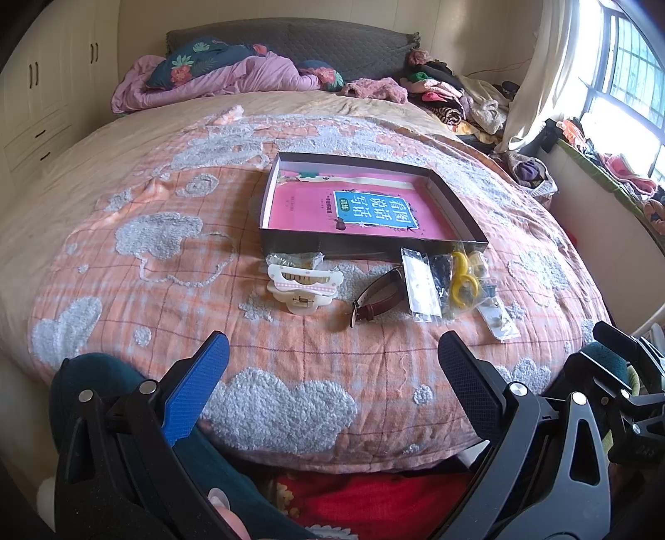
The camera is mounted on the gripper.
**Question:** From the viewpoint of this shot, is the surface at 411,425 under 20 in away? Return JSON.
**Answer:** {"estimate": true}

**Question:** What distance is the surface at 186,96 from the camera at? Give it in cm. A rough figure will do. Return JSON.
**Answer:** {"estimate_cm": 107}

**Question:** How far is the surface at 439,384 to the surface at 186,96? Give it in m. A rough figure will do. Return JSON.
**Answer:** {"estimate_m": 1.69}

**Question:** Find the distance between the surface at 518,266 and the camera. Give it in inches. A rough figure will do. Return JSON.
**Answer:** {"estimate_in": 13}

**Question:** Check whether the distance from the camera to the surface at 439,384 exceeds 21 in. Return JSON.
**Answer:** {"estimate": false}

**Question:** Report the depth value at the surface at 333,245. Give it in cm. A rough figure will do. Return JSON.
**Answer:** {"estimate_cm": 29}

